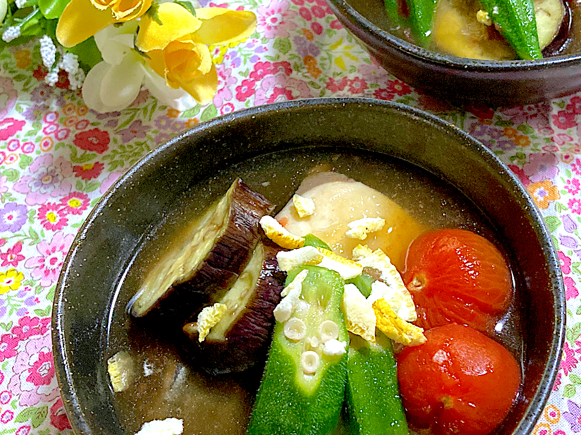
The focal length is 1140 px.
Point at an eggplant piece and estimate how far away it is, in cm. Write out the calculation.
Position in the image: (206, 253)
Endpoints: (142, 316), (263, 197)
Size in pixels = sqrt((263 - 142)^2 + (316 - 197)^2) = 170 px
True size ≈ 4.9 cm
Distance from the camera = focal length * true size / size in pixels = 1140 * 4.9 / 170 = 32.9 cm
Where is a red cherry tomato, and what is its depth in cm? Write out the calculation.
Position in the image: (457, 384)
Endpoints: (403, 349), (505, 416)
Size in pixels = sqrt((505 - 403)^2 + (416 - 349)^2) = 122 px
True size ≈ 3.3 cm
Distance from the camera = focal length * true size / size in pixels = 1140 * 3.3 / 122 = 30.8 cm
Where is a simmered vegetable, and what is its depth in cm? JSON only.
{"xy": [377, 410], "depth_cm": 31.0}
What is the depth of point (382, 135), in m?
0.357
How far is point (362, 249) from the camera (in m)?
0.335
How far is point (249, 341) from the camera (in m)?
0.312
